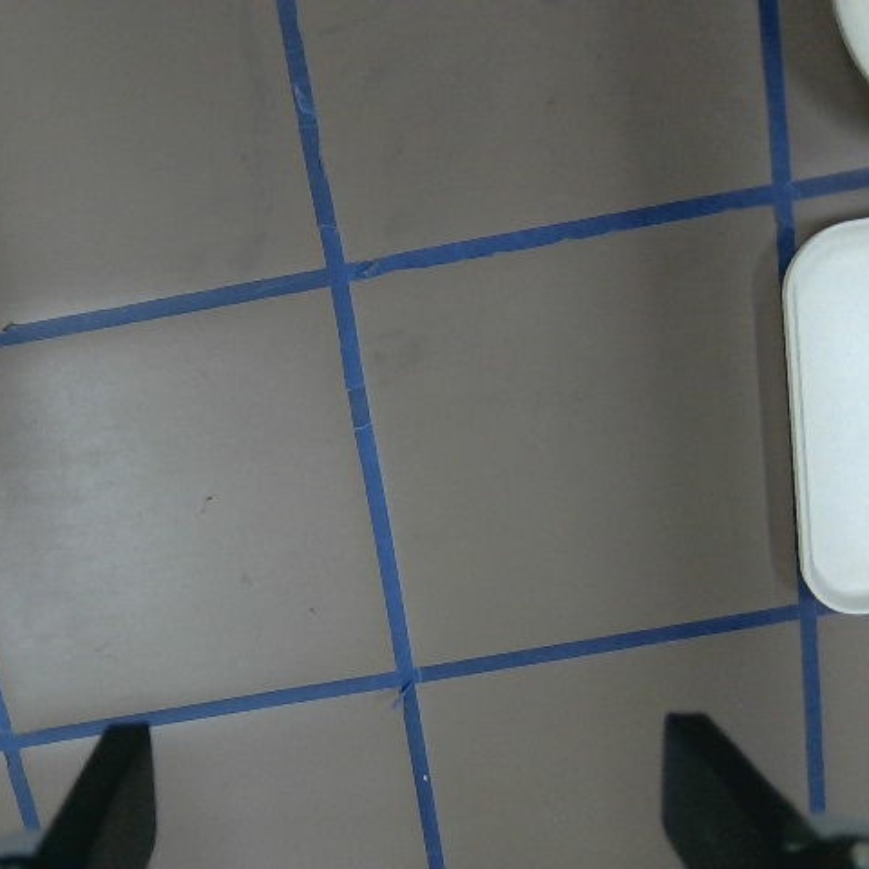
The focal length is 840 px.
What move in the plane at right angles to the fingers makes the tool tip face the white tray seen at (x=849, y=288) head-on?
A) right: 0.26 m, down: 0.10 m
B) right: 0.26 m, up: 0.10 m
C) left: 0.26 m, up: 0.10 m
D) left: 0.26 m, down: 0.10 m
B) right: 0.26 m, up: 0.10 m
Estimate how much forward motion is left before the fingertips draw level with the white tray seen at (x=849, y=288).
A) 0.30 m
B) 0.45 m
A) 0.30 m
